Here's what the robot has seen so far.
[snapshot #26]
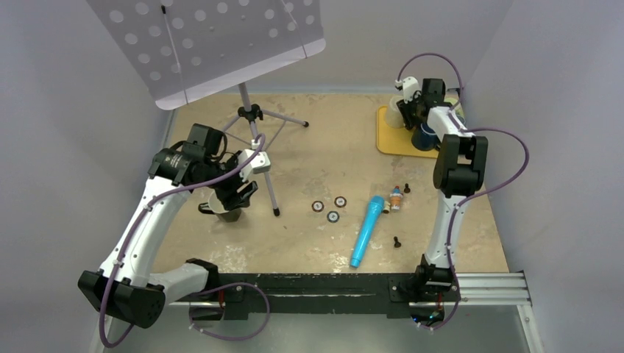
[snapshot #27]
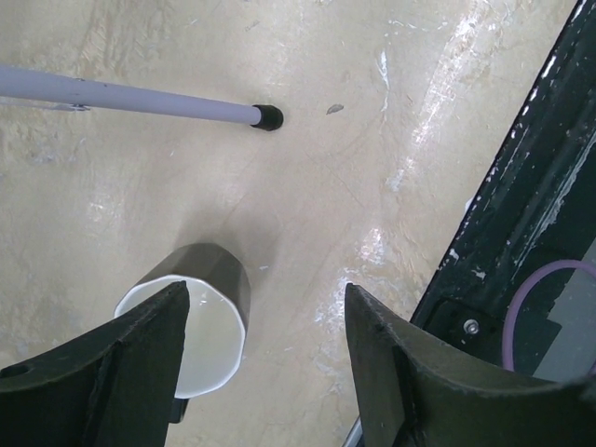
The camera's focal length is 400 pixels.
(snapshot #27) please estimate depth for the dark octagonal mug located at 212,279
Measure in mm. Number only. 246
